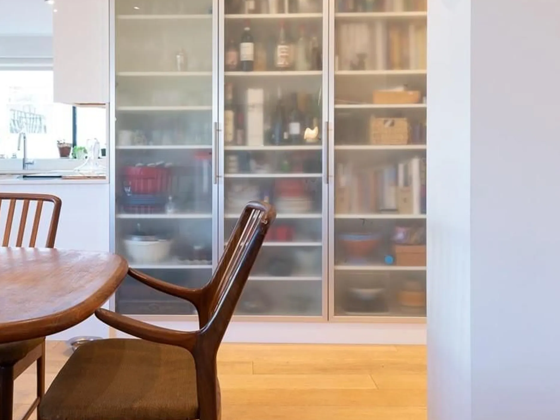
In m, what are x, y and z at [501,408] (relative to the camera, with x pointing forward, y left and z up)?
(1.78, -0.55, -0.49)

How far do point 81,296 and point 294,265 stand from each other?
2595mm

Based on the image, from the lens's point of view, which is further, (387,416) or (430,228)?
(387,416)

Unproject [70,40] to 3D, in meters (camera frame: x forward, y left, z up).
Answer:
(3.71, 1.14, 0.91)

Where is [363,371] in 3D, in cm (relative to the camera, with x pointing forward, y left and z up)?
(331, -38, -75)

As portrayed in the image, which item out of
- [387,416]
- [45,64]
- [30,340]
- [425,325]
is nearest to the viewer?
[30,340]

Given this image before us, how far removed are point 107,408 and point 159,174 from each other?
8.32 ft

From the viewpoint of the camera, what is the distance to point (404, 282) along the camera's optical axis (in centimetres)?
394

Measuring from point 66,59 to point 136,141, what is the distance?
578mm

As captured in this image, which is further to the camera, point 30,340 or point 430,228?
point 430,228

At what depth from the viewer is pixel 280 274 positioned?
3.94 meters

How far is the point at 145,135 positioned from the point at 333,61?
1122mm

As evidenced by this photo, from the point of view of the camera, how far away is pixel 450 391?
6.43ft

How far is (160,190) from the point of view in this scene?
12.8ft

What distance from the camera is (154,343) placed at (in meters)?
1.77

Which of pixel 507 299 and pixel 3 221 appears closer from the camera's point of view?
pixel 507 299

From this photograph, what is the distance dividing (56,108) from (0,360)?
5.17m

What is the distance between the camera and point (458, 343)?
1.87 metres

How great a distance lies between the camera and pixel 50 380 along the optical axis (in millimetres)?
3107

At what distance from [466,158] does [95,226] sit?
2.49 metres

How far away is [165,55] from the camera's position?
12.6 feet

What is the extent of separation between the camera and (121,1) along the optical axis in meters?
3.81

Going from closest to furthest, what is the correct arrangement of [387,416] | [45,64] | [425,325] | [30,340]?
[30,340] < [387,416] < [425,325] < [45,64]
